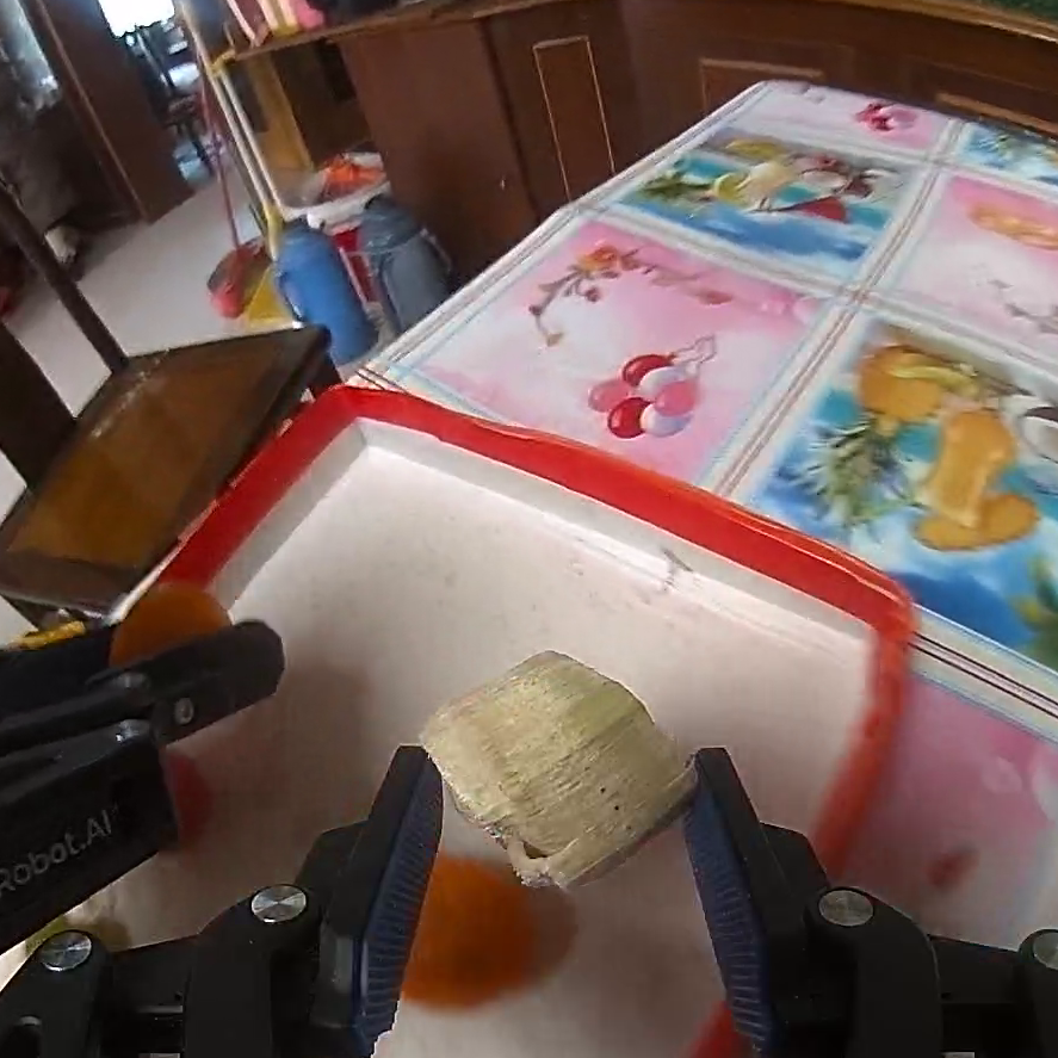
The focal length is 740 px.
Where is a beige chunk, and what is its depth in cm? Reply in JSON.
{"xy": [549, 756], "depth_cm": 9.5}
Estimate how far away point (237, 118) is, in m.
1.51
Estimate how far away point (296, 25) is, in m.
1.22
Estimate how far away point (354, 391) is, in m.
0.23
